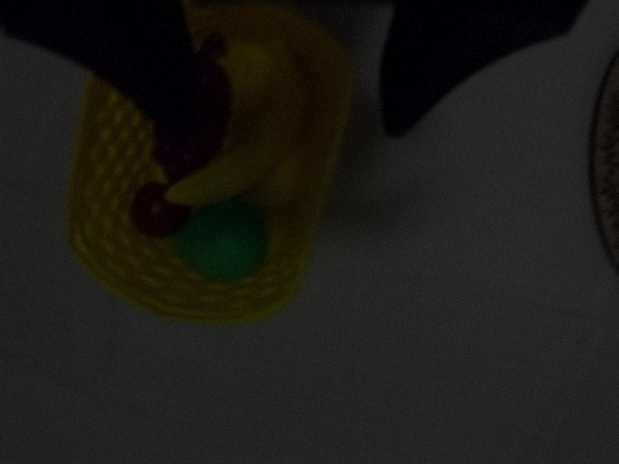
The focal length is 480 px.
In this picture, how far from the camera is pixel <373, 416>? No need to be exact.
42 centimetres.
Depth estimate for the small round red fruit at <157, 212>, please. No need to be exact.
36 centimetres.
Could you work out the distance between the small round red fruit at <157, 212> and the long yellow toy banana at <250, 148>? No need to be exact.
9 centimetres.
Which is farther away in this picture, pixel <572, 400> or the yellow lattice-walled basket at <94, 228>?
Pixel <572, 400>.
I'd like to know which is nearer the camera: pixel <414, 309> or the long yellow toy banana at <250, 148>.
The long yellow toy banana at <250, 148>.
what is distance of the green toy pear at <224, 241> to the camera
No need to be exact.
34 centimetres.
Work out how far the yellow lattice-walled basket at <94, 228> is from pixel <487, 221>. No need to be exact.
31 centimetres.
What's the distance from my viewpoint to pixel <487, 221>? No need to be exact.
38 centimetres.
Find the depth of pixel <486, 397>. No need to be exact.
41 centimetres.
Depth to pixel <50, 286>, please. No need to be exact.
43 centimetres.
